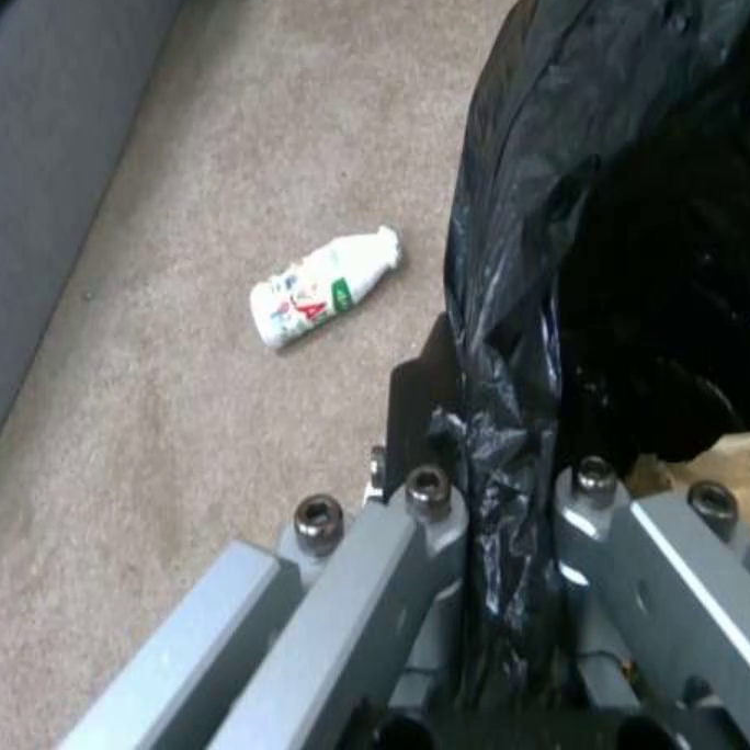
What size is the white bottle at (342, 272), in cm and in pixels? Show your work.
Actual span ≈ 14.8 cm
Edge pixels: (255, 324), (399, 240)
Apparent span = √((399 − 255)² + (324 − 240)²) = 167 px
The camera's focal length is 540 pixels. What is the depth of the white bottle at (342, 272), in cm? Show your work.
Depth = focal length × actual span / apparent span = 540 × 14.8 / 167 = 47.9 cm
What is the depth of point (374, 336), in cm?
51.8
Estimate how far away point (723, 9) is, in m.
0.104
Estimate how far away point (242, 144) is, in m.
0.677
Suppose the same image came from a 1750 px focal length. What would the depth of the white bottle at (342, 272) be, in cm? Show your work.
Depth = focal length × actual span / apparent span = 1750 × 14.8 / 167 = 155.1 cm
